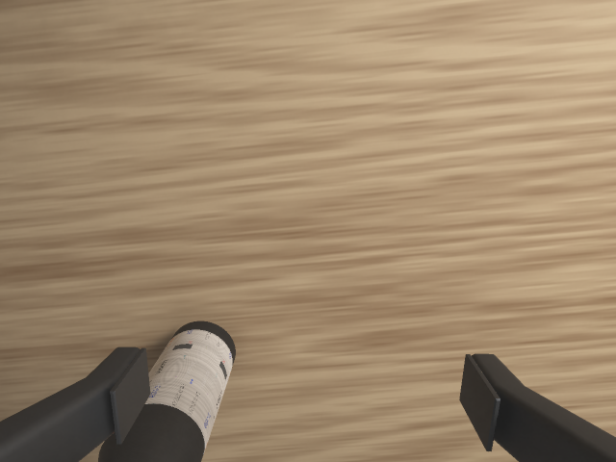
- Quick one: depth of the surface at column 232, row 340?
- 0.348 m.
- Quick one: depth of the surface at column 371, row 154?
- 0.307 m.
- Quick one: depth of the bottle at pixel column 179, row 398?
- 0.252 m.
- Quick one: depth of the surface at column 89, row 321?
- 0.346 m.
